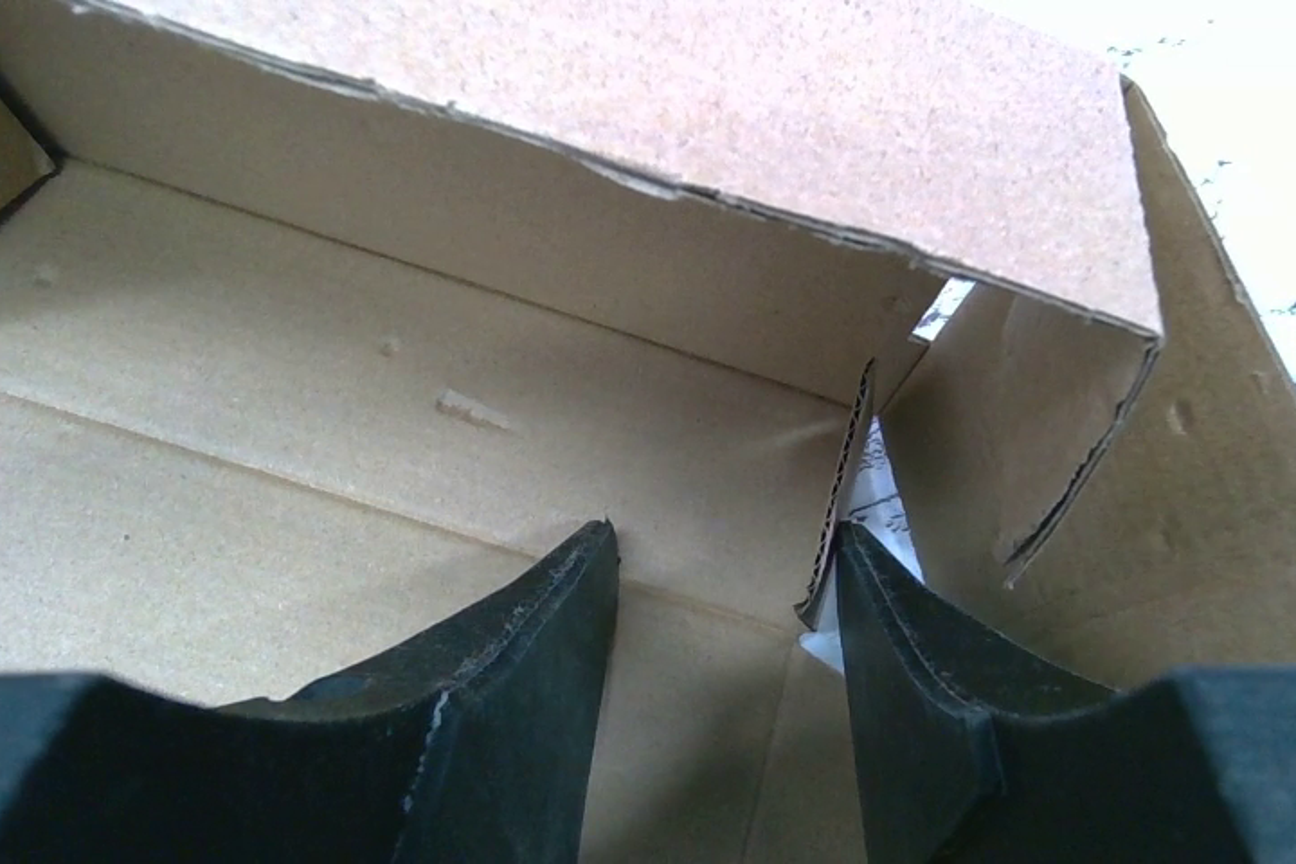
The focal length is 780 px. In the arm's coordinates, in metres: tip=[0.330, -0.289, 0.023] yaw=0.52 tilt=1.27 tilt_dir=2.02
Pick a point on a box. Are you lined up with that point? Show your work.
Box: pixel (465, 270)
Where the gripper would land if lowered vertically: (716, 548)
Offset right in the image ~ -0.054 m
Offset up in the image ~ 0.053 m
Image right, in the arm's axes = (cos(yaw), sin(yaw)) = (cos(0.52), sin(0.52)) = (0.868, 0.497)
Image up, in the arm's axes = (-sin(yaw), cos(yaw)) = (-0.497, 0.868)
Move = offset right * image right + offset up * image up = -0.054 * (0.868, 0.497) + 0.053 * (-0.497, 0.868) = (-0.073, 0.019) m
Goal = tip + move = (0.330, -0.289) + (-0.073, 0.019) = (0.257, -0.270) m
Distance to move = sqrt((-0.073)**2 + 0.019**2) = 0.075 m
Lined up (within 0.02 m)? 0.075 >= 0.02, so no
